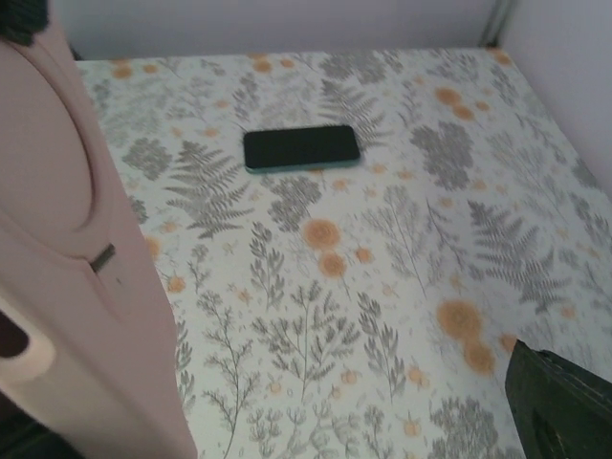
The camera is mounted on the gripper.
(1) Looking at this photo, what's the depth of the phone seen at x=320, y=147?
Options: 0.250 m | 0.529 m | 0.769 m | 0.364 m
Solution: 0.529 m
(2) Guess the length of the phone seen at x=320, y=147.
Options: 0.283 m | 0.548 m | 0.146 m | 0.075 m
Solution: 0.146 m
